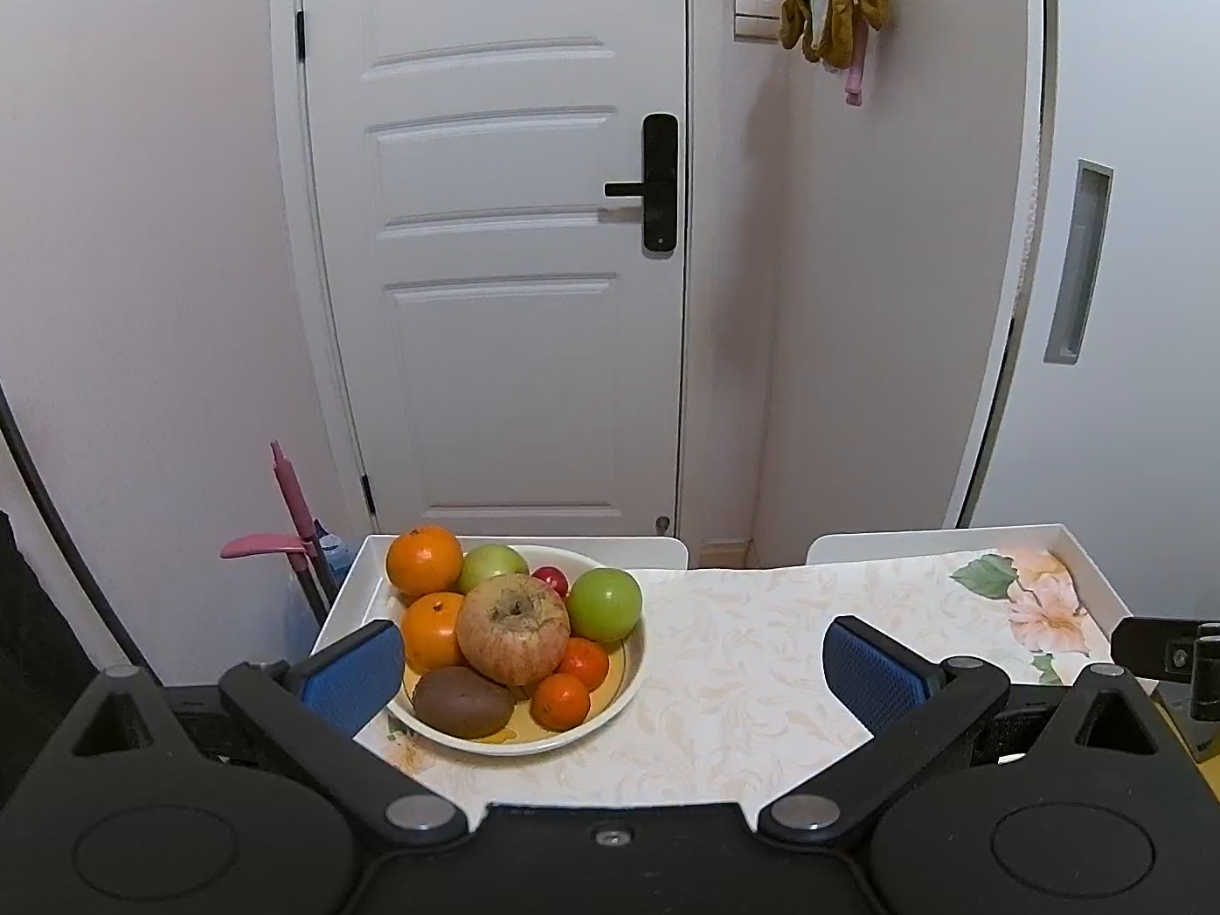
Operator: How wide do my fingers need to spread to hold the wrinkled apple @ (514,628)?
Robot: 2.8 inches
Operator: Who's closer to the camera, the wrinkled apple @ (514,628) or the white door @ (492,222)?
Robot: the wrinkled apple
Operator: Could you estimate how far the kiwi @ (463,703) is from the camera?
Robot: 15.4 inches
